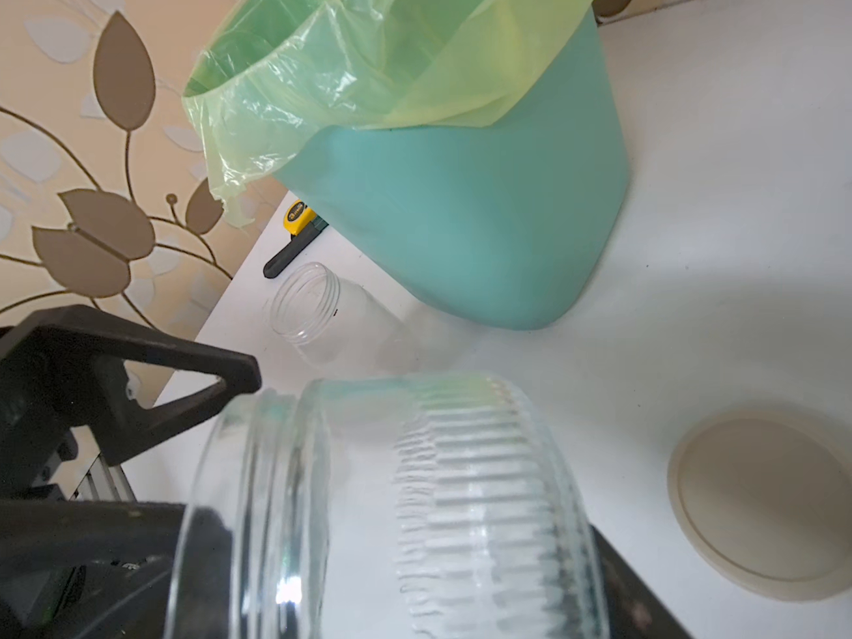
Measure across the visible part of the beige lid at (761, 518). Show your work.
Actual size ~ 8.2 cm
Opposite edges: (714, 566), (835, 444)
Size in the image = sqrt((835 - 714)**2 + (566 - 444)**2) = 172 px
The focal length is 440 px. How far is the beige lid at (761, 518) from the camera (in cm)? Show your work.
Depth = focal length * actual size / size in the image = 440 * 8.2 / 172 = 21.0 cm
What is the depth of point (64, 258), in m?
0.65
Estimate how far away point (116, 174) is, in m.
0.68
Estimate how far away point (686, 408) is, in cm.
26.3
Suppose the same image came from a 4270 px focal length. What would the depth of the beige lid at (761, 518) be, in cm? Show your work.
Depth = focal length * actual size / size in the image = 4270 * 8.2 / 172 = 203.6 cm
